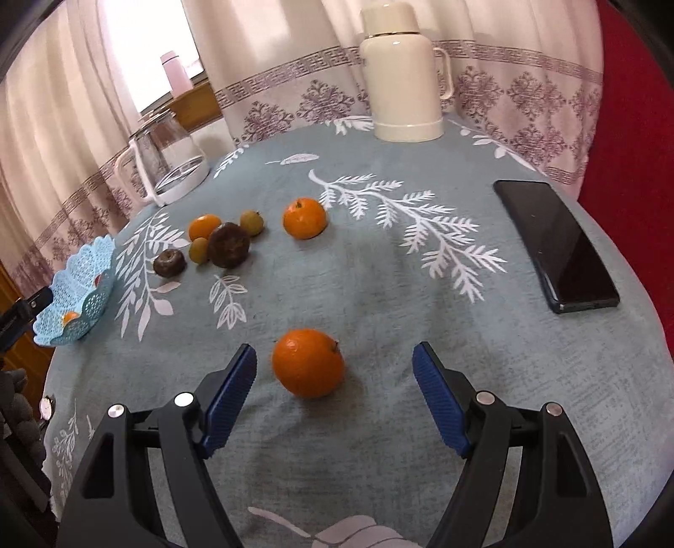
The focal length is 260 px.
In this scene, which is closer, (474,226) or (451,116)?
(474,226)

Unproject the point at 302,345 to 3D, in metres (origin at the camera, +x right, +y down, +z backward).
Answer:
(-0.016, 0.032, -0.122)

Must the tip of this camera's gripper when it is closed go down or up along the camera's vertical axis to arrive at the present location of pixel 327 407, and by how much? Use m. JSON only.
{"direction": "down", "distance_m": 0.033}

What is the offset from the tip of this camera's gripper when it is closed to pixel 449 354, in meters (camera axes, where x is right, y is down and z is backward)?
(0.064, 0.007, -0.003)

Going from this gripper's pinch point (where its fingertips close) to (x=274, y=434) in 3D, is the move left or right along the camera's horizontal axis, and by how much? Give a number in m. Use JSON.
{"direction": "left", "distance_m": 0.034}

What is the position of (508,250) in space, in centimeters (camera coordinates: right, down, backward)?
(13.7, -2.2, -17.0)

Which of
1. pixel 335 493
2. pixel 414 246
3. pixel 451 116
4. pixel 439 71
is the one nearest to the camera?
pixel 335 493

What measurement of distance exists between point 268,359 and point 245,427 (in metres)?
0.05

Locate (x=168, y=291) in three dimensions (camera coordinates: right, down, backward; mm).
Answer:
(-181, 15, -241)

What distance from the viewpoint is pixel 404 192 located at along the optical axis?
25.2cm

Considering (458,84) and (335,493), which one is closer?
(335,493)

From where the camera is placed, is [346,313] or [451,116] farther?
[451,116]

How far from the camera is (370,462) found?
10.2 centimetres

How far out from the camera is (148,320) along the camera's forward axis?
0.22 metres

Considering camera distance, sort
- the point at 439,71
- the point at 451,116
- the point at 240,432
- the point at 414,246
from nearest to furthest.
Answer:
1. the point at 240,432
2. the point at 414,246
3. the point at 439,71
4. the point at 451,116

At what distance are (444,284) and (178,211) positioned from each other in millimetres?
426

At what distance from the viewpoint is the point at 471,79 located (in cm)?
40.7

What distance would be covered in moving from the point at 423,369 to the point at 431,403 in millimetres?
16

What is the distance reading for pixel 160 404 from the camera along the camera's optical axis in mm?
146

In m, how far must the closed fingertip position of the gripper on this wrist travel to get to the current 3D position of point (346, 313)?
0.04

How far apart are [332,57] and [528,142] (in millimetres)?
579

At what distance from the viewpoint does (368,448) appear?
0.11 meters

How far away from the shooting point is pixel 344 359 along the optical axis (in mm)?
148

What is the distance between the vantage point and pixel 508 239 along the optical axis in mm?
177

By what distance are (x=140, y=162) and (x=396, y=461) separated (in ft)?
1.97

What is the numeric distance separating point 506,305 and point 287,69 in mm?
644

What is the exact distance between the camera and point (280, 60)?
0.44 m
